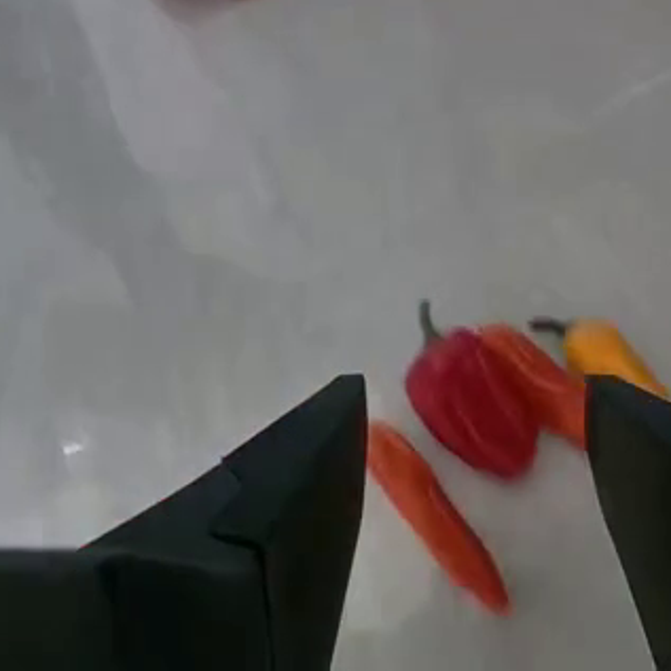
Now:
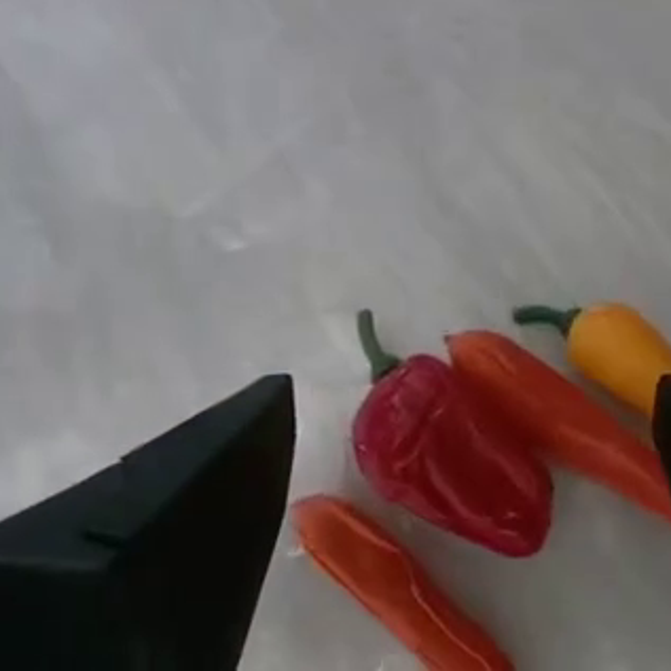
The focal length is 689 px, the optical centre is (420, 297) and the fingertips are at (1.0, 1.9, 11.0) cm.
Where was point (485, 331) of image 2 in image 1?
[507, 325]
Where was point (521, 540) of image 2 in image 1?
[513, 467]
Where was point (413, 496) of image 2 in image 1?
[444, 424]
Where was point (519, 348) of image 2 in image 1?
[529, 341]
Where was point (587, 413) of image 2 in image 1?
[569, 386]
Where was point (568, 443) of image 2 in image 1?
[554, 407]
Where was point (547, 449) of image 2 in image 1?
[538, 410]
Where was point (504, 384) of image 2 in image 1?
[516, 361]
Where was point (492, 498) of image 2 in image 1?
[497, 434]
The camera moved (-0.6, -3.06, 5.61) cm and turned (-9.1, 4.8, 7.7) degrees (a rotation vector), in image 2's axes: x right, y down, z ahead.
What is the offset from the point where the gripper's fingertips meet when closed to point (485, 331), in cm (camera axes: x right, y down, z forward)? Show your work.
Same point in image 1: (507, 325)
Lens distortion: small
With the camera's turn undone = (507, 325) rotated by (9.1, -4.8, -7.7) degrees = (445, 208)
Parallax in y = 208 - 331 = -123 px
Pixels from centre = 208 - 297 = -89 px
Depth = (focal length × move down - pixels from centre × move ahead) / parallax = (689 × (-3.06) - (-89) × 5.61) / (-123) = (-2108.34 - (-499.29)) / (-123) = -1609.05 / (-123) = 13.1 cm
Right of the camera = (x - centre x) × depth / focal length = (485 - 420) × 13.1 / 689 = 1.2 cm
Down from the camera = (y - centre y) × depth / focal length = (331 - 297) × 13.1 / 689 = 0.6 cm
From the fingertips = (right, down, depth) - fingertips = (1.2, 0.6, 13.1) - (1.0, 1.9, 11.0) = (0.2, -1.3, 2.1) cm
Between the fingers? no
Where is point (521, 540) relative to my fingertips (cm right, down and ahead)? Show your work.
Same point in image 1: (513, 467)
Lens distortion: small
With the camera's turn undone = (513, 467) rotated by (9.1, -4.8, -7.7) degrees = (467, 344)
Parallax in y = 344 - 540 = -196 px
Pixels from centre = 344 - 297 = 47 px
Depth = (focal length × move down - pixels from centre × move ahead) / parallax = (689 × (-3.06) - 47 × 5.61) / (-196) = (-2108.34 - 263.67) / (-196) = -2372.01 / (-196) = 12.1 cm
Right of the camera = (x - centre x) × depth / focal length = (521 - 420) × 12.1 / 689 = 1.8 cm
Down from the camera = (y - centre y) × depth / focal length = (540 - 297) × 12.1 / 689 = 4.3 cm
From the fingertips = (right, down, depth) - fingertips = (1.8, 4.3, 12.1) - (1.0, 1.9, 11.0) = (0.8, 2.4, 1.1) cm
Between the fingers? no
